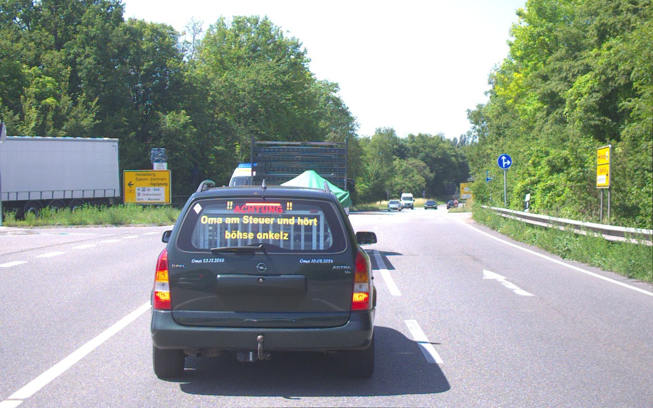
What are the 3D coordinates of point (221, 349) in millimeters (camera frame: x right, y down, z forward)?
(-701, 1009, 7932)

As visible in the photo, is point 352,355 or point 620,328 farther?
point 620,328

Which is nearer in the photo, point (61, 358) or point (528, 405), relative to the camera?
point (528, 405)

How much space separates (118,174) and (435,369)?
161 feet

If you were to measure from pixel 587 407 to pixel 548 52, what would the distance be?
49908 millimetres

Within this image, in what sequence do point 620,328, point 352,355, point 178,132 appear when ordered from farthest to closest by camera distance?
point 178,132
point 620,328
point 352,355

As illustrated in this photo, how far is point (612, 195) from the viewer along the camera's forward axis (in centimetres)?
3392

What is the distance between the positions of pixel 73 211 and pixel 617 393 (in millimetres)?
40982

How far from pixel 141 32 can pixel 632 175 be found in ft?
152

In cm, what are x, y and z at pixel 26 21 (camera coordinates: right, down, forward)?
(-1894, -1124, 7412)

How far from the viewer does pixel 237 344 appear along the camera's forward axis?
7937mm

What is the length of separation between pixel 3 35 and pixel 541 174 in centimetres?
3349

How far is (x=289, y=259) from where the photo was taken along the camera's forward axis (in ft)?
26.3

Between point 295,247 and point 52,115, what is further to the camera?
point 52,115

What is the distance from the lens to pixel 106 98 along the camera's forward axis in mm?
68631

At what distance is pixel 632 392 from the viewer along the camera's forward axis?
8439 mm

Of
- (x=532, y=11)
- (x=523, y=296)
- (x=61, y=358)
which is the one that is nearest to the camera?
(x=61, y=358)

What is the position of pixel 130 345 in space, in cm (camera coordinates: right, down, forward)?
(-176, 131, 1054)

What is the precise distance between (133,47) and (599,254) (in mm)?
53678

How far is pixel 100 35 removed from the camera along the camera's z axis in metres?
69.5

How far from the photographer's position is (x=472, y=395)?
8.29 m

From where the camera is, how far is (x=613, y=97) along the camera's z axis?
128ft

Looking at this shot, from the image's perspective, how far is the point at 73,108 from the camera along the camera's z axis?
213ft
